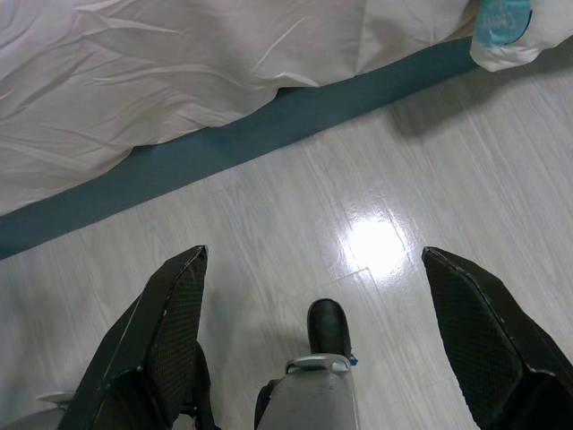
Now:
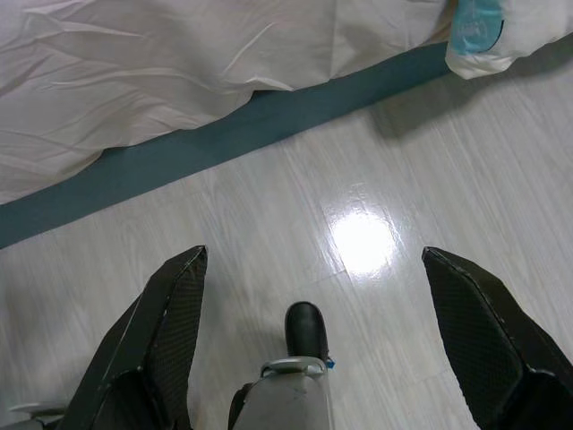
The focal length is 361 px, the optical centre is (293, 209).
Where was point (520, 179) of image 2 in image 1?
[543, 175]
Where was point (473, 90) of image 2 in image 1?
[492, 88]
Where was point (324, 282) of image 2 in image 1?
[346, 280]
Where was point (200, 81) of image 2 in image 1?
[231, 78]
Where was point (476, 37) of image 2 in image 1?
[503, 28]
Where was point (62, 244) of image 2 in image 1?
[87, 243]
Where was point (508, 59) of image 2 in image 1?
[535, 50]
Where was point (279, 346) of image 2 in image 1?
[302, 343]
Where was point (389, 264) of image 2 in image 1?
[411, 261]
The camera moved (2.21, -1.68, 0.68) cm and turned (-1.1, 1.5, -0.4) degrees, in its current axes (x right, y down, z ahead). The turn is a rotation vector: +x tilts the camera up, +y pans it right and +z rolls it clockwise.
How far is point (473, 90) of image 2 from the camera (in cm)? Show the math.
Same point in image 1: (492, 88)
Lens distortion: small
With the camera's turn undone = (492, 88) rotated by (1.1, -1.5, 0.4) degrees = (482, 83)
Parallax in x = 482 - 473 = 9 px, too small to triangulate
Depth ≈ 71.1 cm
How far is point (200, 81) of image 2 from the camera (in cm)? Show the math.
Same point in image 1: (231, 78)
Lens distortion: small
With the camera's turn undone = (231, 78) rotated by (1.1, -1.5, 0.4) degrees = (222, 69)
Parallax in x = 222 - 200 = 22 px
Pixels from centre = 222 - 293 = -71 px
Depth = (focal length × move right - pixels from centre × move ahead) / parallax = (361 × 2.21 - (-71) × 0.68) / 22 = (797.81 - (-48.28)) / 22 = 846.09 / 22 = 38.5 cm
